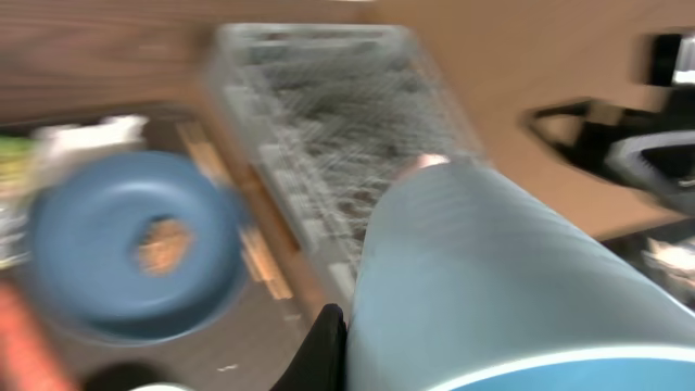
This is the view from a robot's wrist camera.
Can you tell how far the spot at (x=353, y=57) is from the camera in centimetres?
75 cm
Can you tell how far the spot at (x=47, y=34) is from the camera in centimetres?
42 cm
Can you tell how far the spot at (x=23, y=348) is from the camera in centimetres?
29 cm
Can you tell how far the spot at (x=567, y=206) is from the camera in centimetres?
85 cm
Can you tell how far the spot at (x=617, y=114) is from the camera in centimetres?
33 cm
Can you tell how far the spot at (x=253, y=125) is from the camera in centimetres?
48 cm
Distance of the spot at (x=227, y=17) from camera < 30 cm? (yes/no)
No
how far away is the spot at (x=353, y=57) from the spot at (x=227, y=17)
In centimetres, please.
26 cm
